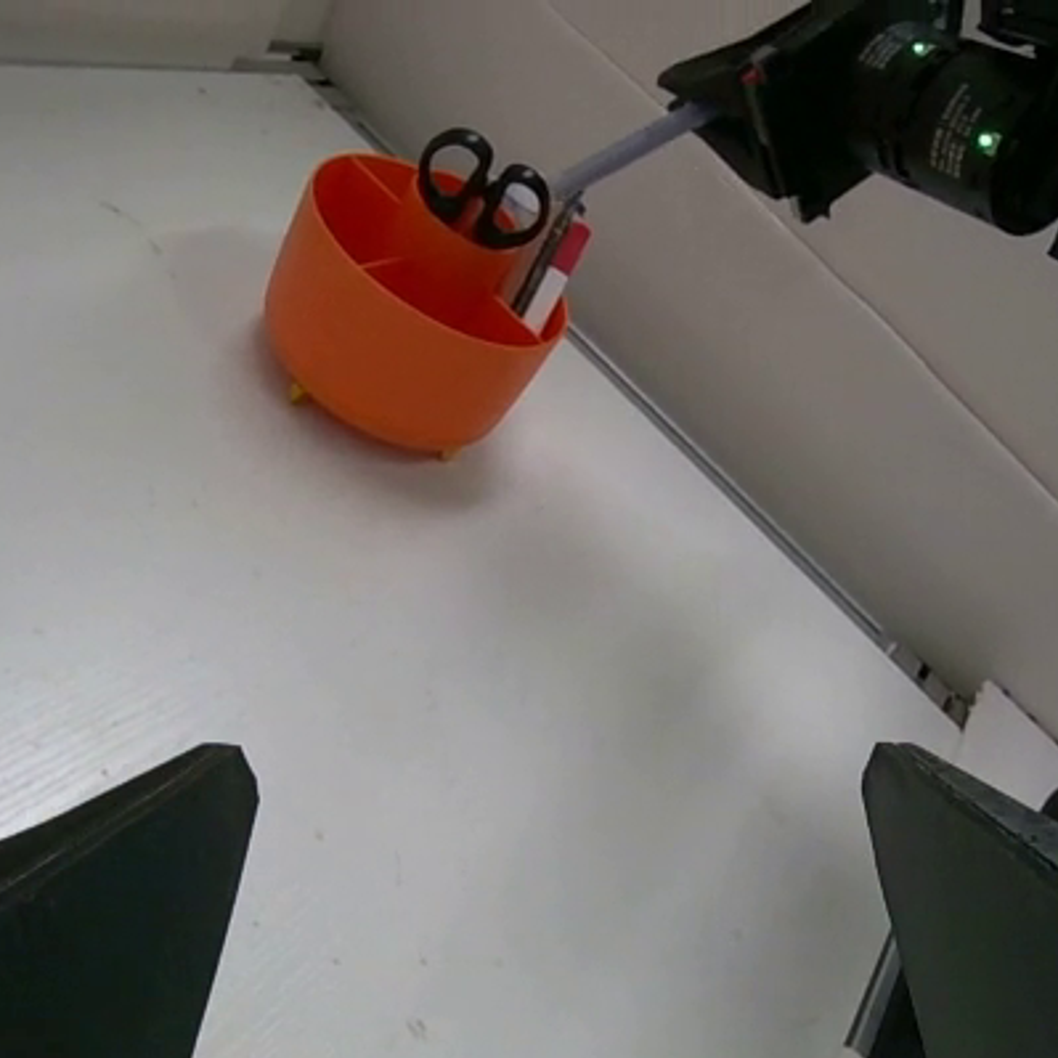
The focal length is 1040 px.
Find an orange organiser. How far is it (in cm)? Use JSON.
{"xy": [391, 330], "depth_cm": 49.8}
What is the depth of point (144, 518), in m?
0.454
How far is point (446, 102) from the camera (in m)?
0.807
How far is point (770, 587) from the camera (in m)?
0.716
